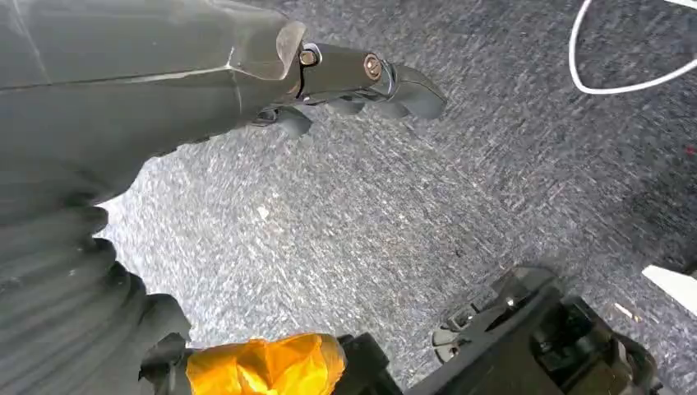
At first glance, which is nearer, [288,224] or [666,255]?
[666,255]

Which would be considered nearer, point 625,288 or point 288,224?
point 625,288

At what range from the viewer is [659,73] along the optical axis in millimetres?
275

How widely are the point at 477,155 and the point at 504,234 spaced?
81mm

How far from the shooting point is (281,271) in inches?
19.52

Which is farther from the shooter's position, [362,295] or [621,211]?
[362,295]

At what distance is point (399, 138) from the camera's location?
1.285 ft

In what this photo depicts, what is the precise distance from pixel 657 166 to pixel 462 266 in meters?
0.182

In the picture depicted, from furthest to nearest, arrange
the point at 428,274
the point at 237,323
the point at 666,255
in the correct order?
the point at 237,323 > the point at 428,274 > the point at 666,255

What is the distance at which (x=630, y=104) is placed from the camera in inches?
11.22

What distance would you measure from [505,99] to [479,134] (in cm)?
3.8

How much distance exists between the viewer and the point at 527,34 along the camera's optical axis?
31.9 cm

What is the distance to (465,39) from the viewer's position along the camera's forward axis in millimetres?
347

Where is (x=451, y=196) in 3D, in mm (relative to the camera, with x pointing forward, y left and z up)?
(365, -97, 8)

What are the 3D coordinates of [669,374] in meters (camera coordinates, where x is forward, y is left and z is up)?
(0.281, -0.249, -0.137)

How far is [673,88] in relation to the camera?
27.1 centimetres

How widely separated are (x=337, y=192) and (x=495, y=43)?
0.766ft

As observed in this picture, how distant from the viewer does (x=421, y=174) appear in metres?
0.381

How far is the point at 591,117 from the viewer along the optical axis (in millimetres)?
299

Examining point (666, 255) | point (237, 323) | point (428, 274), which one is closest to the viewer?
point (666, 255)

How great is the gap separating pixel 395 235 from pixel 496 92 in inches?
7.10

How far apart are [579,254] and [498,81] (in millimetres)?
174

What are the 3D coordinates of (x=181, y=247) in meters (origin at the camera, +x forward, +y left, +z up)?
(0.615, 0.308, -0.076)
